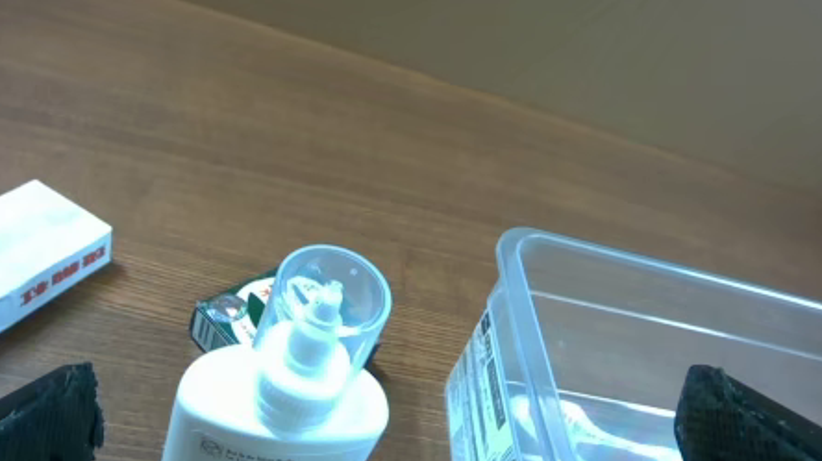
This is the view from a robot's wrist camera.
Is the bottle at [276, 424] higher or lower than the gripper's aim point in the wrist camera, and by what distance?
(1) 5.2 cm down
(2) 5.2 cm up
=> (1) 5.2 cm down
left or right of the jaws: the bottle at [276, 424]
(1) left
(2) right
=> (1) left
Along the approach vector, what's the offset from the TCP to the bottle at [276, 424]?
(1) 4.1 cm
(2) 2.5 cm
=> (1) 4.1 cm
